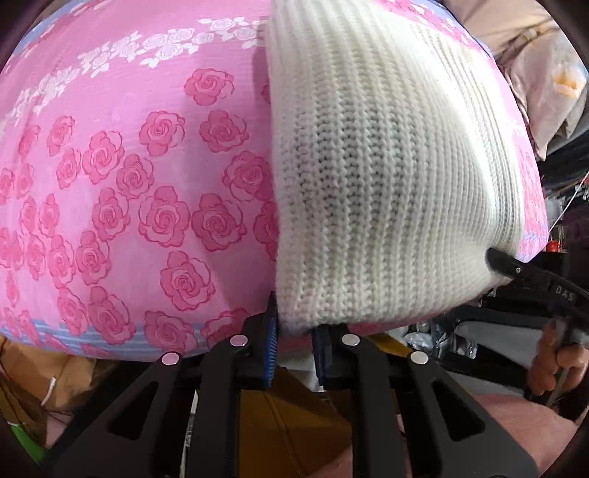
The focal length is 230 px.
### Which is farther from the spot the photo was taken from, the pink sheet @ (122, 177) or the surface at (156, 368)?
The pink sheet @ (122, 177)

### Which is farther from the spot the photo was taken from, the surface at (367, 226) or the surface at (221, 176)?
The surface at (221, 176)

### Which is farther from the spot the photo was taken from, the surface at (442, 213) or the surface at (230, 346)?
The surface at (442, 213)

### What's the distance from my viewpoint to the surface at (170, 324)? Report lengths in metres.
0.118 meters

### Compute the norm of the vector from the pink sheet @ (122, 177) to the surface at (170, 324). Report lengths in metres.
0.099 meters

